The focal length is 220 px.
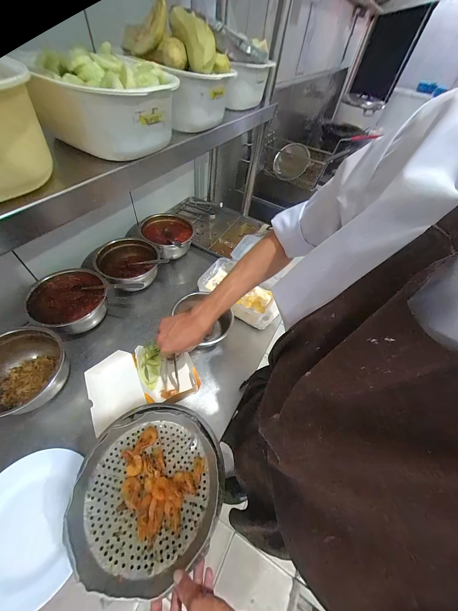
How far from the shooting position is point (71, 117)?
0.295 metres

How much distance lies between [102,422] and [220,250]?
68.5 centimetres

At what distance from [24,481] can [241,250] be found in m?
0.789

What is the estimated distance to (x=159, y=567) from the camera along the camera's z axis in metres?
0.345

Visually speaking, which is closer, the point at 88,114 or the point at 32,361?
the point at 88,114

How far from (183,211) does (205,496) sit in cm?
100.5

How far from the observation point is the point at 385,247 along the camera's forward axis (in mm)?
189

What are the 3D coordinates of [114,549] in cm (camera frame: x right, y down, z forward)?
(-18.7, 39.6, 35.2)

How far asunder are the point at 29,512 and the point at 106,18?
0.926 metres

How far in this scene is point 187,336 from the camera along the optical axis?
43.2cm

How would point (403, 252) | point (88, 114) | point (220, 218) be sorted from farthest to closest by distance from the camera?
1. point (220, 218)
2. point (88, 114)
3. point (403, 252)

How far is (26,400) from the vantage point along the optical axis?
1.547 ft

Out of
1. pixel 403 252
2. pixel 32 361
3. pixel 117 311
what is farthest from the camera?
pixel 117 311

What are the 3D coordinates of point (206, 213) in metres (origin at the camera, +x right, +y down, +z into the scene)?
(-0.110, -0.429, 1.023)

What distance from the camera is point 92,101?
0.912 ft

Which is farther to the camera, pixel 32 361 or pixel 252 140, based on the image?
pixel 252 140

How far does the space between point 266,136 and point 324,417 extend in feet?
4.501

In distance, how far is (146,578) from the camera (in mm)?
333

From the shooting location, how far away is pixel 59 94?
0.274 metres

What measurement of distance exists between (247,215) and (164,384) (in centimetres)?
85.0

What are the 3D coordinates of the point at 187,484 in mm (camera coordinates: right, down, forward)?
(-79, 336, 409)

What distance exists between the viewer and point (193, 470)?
43.4 cm

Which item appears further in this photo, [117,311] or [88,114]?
[117,311]
